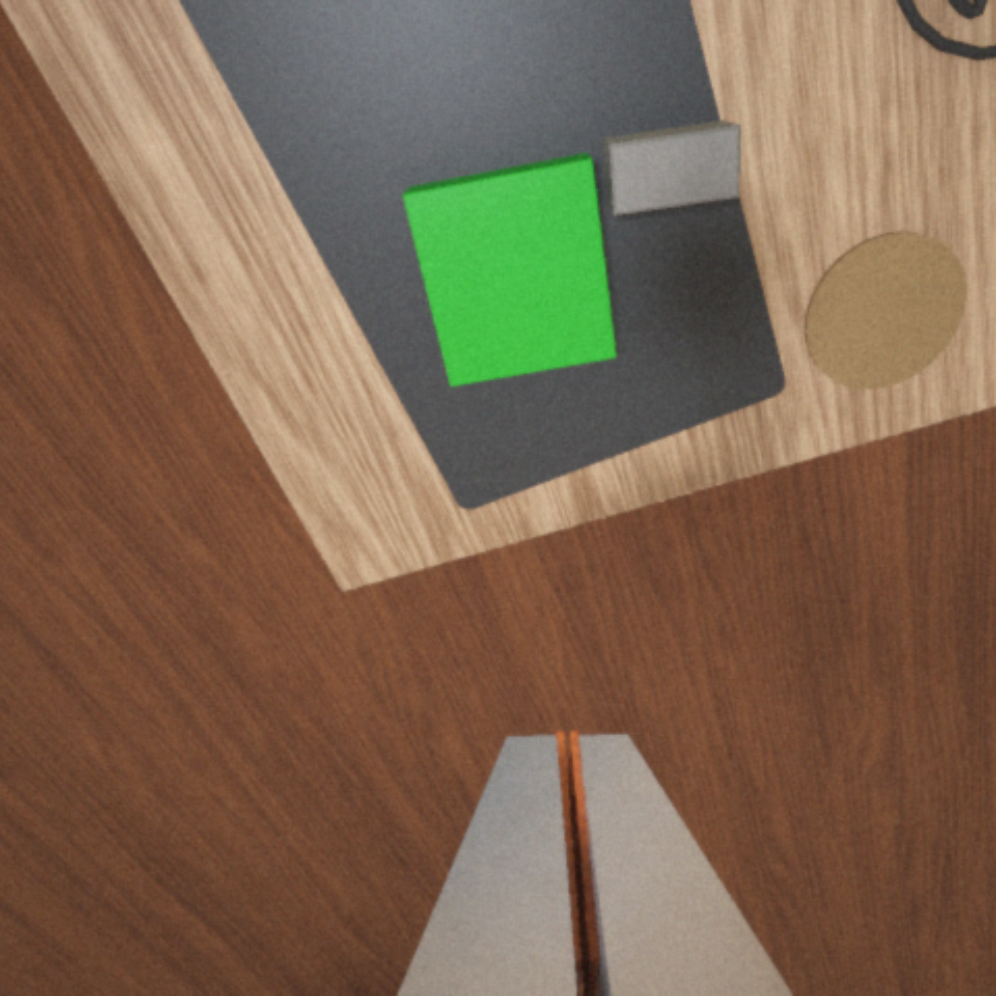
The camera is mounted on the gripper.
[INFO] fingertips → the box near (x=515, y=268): 29.2 cm.
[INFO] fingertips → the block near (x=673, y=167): 29.9 cm.
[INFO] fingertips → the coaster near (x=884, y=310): 37.5 cm.
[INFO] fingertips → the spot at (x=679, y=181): 29.9 cm.
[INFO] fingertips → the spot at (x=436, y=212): 29.8 cm.
